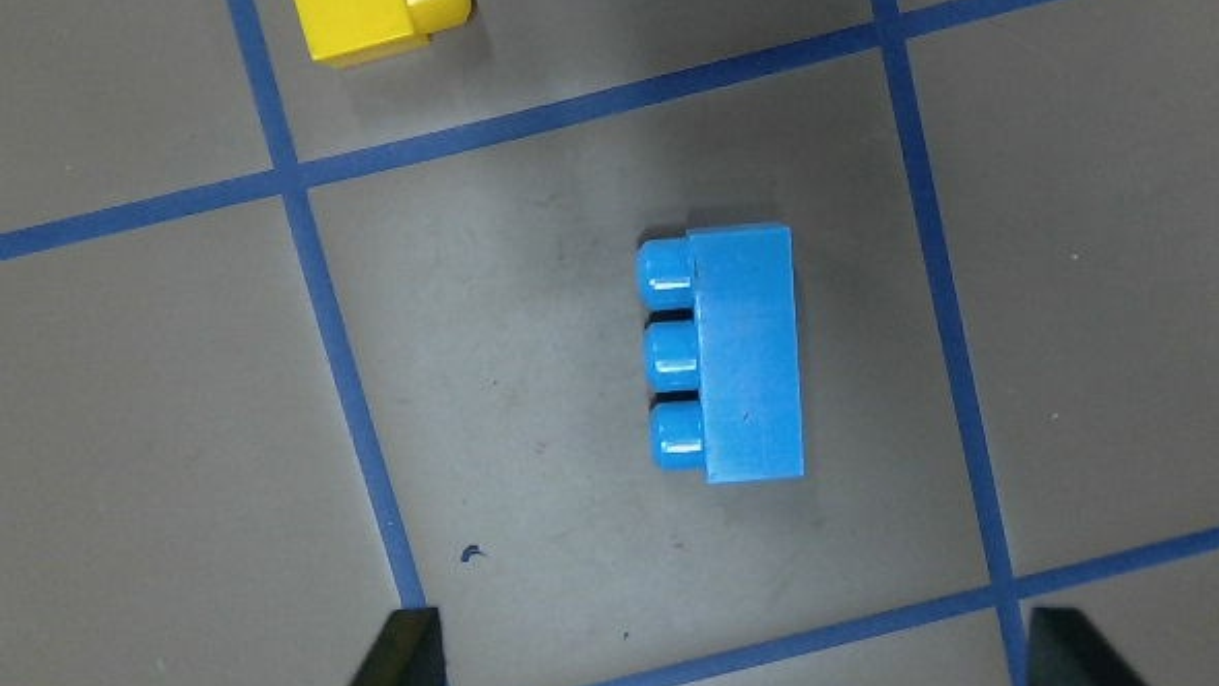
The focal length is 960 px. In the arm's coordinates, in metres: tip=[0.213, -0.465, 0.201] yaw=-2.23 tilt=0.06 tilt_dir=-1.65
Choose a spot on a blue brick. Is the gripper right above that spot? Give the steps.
Blue brick: at (732, 354)
Spot straight below the gripper: (677, 388)
Gap right in the picture ≈ 0.020 m
Gap up in the picture ≈ 0.013 m
Picture right, in the arm's axes = (cos(yaw), sin(yaw)) = (cos(-2.23), sin(-2.23)) = (-0.612, -0.790)
Picture up, in the arm's axes = (-sin(yaw), cos(yaw)) = (0.790, -0.612)
Move = gap right × picture right + gap up × picture up = 0.020 × (-0.612, -0.790) + 0.013 × (0.790, -0.612) = (-0.002, -0.024) m
Target = tip + move = (0.213, -0.465) + (-0.002, -0.024) = (0.211, -0.489) m
Distance to move = √((-0.002)² + (-0.024)²) = 0.024 m
Lined up (within 0.02 m)? 0.024 ≥ 0.02, so no
